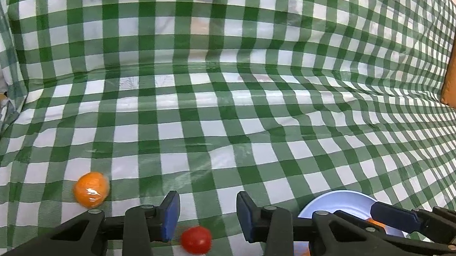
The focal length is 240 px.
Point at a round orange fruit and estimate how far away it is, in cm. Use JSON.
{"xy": [91, 189], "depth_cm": 21.5}
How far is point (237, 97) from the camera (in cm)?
37.6
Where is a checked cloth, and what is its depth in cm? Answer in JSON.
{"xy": [216, 117], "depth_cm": 35.0}
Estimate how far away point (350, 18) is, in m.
0.403
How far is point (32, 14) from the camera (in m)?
0.260
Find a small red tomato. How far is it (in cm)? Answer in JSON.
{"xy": [196, 240], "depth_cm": 21.3}
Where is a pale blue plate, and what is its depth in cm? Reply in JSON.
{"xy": [338, 202], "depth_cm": 25.8}
